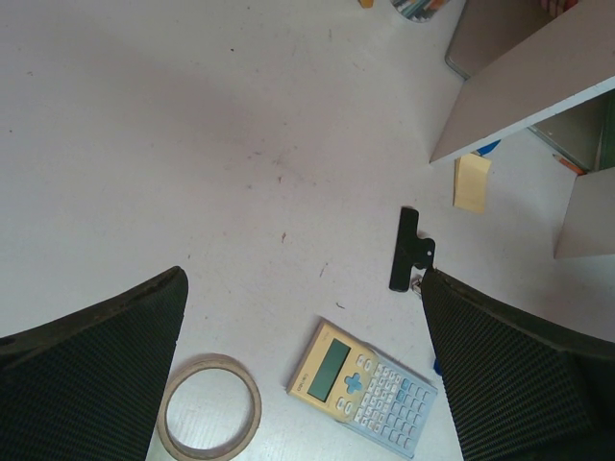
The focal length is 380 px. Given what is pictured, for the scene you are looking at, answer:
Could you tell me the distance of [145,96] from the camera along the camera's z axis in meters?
0.368

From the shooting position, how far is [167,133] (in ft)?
1.218

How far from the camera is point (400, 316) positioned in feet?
1.430

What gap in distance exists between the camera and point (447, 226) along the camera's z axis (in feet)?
1.575

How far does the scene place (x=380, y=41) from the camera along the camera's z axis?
0.484 metres

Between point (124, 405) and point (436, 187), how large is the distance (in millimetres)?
451

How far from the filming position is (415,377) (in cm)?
41.3

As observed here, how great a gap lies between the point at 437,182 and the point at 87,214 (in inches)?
15.58

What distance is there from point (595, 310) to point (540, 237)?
147 mm

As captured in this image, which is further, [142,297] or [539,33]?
[539,33]

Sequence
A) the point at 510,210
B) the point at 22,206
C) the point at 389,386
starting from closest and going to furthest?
the point at 22,206, the point at 389,386, the point at 510,210

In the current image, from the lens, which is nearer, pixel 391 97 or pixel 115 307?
pixel 115 307

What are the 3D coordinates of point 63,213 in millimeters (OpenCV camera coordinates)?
(-214, -14, 329)

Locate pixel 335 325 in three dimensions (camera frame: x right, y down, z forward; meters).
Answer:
(0.030, 0.102, 0.406)

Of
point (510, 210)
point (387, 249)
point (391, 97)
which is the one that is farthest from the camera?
point (510, 210)

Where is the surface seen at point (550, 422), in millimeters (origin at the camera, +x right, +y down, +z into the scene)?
(47, 38, 73)

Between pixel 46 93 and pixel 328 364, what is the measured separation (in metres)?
0.368

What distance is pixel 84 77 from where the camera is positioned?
1.151 feet

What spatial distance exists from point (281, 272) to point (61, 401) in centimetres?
31.8

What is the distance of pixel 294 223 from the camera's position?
1.331ft

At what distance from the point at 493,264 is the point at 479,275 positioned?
1.18 inches

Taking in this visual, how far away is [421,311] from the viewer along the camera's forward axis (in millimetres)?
447

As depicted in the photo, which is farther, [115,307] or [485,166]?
[485,166]
